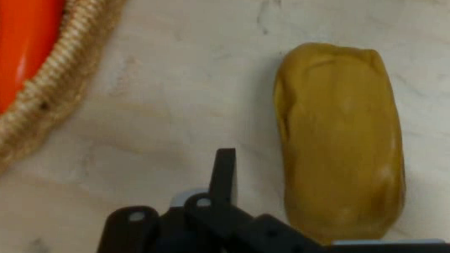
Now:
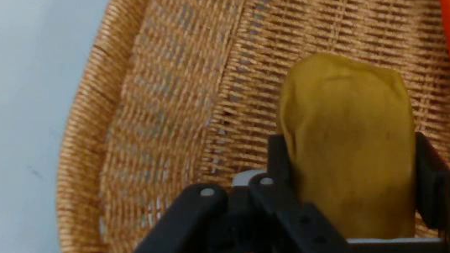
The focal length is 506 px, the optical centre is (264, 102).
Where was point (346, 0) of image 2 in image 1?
out of view
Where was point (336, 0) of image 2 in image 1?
out of view
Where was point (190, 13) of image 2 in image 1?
out of view
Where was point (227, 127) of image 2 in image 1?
out of view
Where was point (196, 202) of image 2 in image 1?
on the gripper
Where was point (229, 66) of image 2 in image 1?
out of view
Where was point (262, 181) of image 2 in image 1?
on the gripper
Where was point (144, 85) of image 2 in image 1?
out of view
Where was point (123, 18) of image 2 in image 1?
out of view
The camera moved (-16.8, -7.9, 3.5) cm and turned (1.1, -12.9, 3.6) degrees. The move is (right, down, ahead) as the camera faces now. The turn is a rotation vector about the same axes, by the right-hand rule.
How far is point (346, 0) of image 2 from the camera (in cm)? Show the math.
Same point in image 1: out of view, so can't triangulate
Estimated depth: about 30.2 cm
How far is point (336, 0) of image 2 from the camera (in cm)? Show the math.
Same point in image 1: out of view, so can't triangulate
Estimated depth: about 30.5 cm
